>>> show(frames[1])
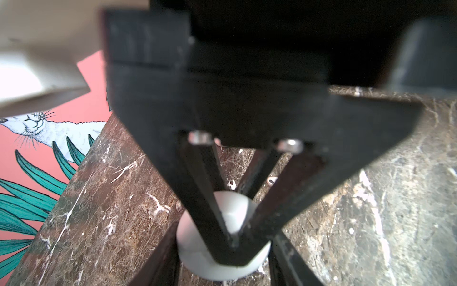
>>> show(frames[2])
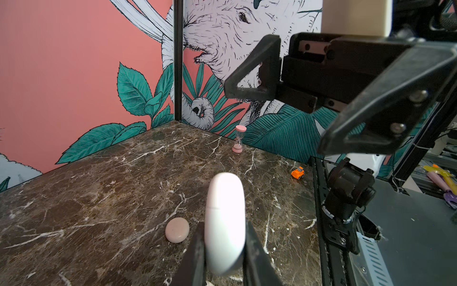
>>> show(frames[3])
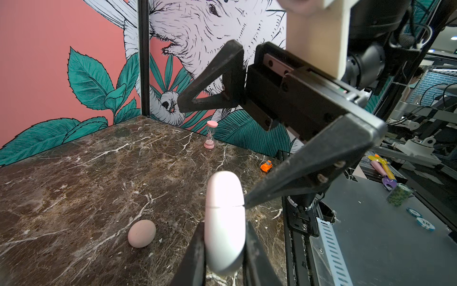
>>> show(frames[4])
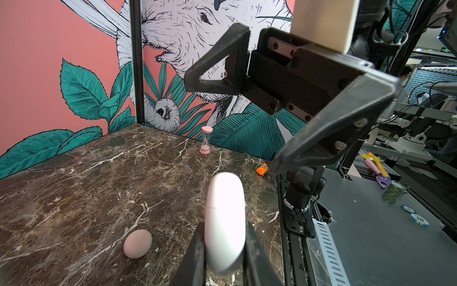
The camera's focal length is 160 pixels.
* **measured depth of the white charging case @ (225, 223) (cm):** 7.4
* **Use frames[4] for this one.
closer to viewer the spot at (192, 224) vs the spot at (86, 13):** spot at (192, 224)
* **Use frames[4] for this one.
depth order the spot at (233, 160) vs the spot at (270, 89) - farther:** spot at (233, 160)
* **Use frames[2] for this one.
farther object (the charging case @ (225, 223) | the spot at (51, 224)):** spot at (51, 224)
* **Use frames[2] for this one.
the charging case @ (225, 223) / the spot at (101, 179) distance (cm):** 51.9
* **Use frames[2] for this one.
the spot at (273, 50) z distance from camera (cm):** 16.6
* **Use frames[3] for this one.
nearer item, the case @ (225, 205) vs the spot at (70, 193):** case @ (225, 205)
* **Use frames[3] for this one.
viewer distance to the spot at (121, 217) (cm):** 35.0
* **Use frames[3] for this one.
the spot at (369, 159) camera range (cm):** 82.7
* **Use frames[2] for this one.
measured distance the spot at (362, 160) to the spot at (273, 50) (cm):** 35.9
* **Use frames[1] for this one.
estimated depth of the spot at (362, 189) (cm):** 18.8
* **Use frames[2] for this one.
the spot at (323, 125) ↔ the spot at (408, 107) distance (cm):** 63.4
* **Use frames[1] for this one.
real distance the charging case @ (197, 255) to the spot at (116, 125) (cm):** 49.4
